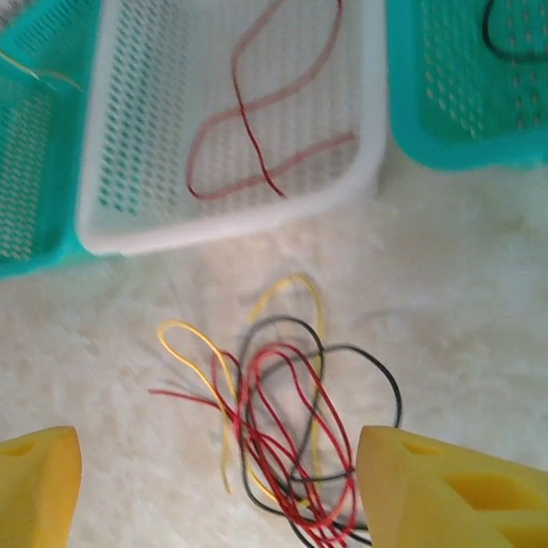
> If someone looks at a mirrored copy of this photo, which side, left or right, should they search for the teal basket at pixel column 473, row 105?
Left
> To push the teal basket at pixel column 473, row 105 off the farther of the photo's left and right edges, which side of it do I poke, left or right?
Right
